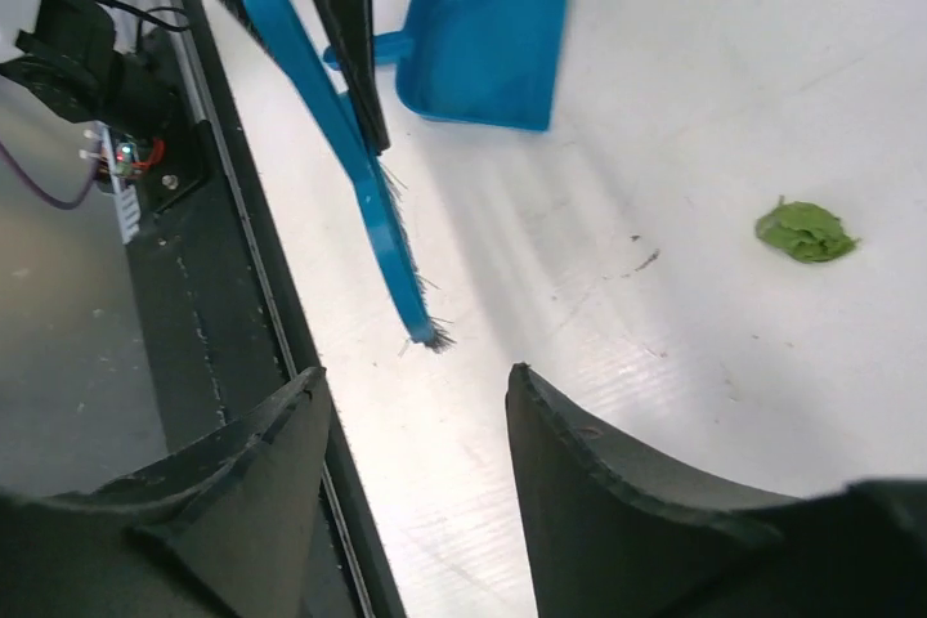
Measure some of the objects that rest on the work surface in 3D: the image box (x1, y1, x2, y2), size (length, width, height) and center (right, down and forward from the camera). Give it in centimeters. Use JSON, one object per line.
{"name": "crumpled green paper", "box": [756, 197, 857, 263], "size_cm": [4.0, 2.7, 2.6], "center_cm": [17.7, -3.8, 29.9]}

